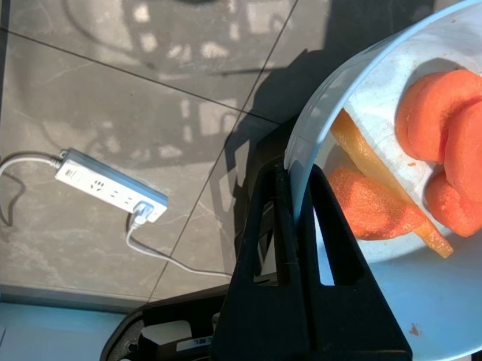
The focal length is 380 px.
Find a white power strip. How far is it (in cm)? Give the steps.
Location: (83, 172)
Endpoints: (62, 162), (164, 210)
Size in pixels = sqrt((164 - 62)^2 + (210 - 162)^2) = 113 px
Physical size ≈ 20.3 cm
Depth = focal length * physical size / size in pixels = 380 * 20.3 / 113 = 68.3 cm
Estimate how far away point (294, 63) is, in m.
0.62
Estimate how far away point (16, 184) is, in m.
0.69
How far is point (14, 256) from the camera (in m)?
0.81
